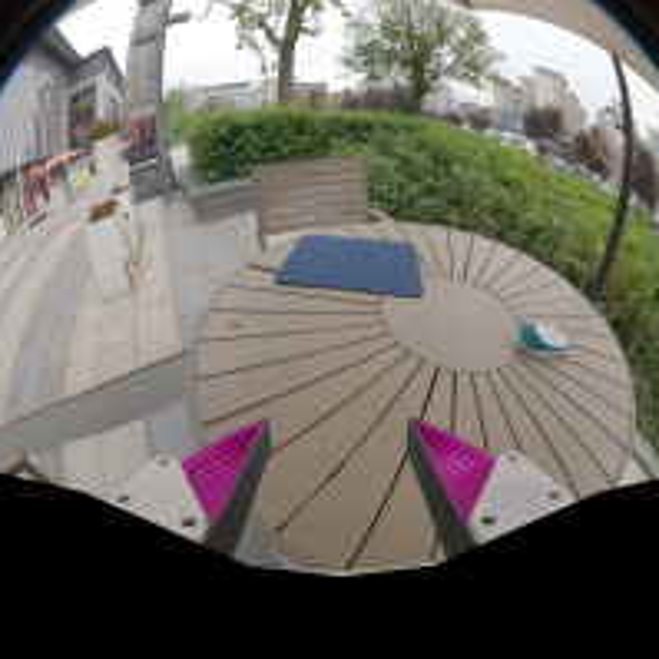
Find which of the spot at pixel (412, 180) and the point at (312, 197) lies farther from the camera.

The spot at pixel (412, 180).

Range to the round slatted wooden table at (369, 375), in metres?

0.35 metres.

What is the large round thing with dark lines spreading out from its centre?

It is a round outdoor table with a slatted top.

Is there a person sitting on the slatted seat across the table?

No, it's empty.

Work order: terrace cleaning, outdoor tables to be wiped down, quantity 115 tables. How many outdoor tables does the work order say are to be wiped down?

115 tables

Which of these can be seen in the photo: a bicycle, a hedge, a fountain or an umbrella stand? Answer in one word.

Hedge

